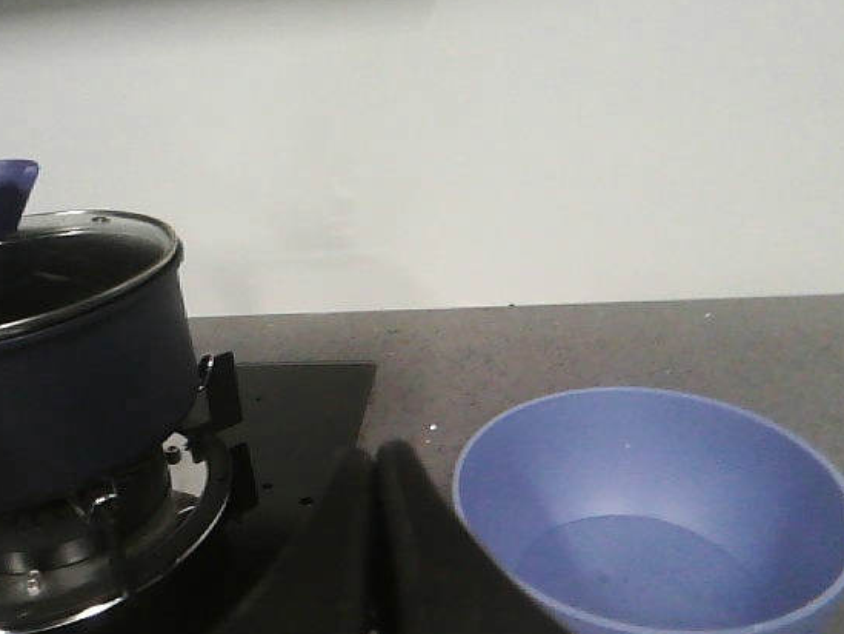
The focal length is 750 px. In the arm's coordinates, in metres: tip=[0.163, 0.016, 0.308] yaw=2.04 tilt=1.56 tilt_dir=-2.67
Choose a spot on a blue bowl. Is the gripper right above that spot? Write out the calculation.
Blue bowl: at (674, 527)
Spot straight below the gripper: below the picture
Error right in the picture ≈ 0.119 m
Error up in the picture ≈ 0.192 m
Picture right, in the arm's axes = (cos(yaw), sin(yaw)) = (cos(2.04), sin(2.04)) = (-0.452, 0.892)
Picture up, in the arm's axes = (-sin(yaw), cos(yaw)) = (-0.892, -0.452)
Move = error right × picture right + error up × picture up = 0.119 × (-0.452, 0.892) + 0.192 × (-0.892, -0.452) = (-0.225, 0.019) m
New position = tip + move = (0.163, 0.016) + (-0.225, 0.019) = (-0.062, 0.035) m
Distance to move = √((-0.225)² + 0.019²) = 0.226 m
Lined up (within 0.02 m)? 0.226 ≥ 0.02, so no
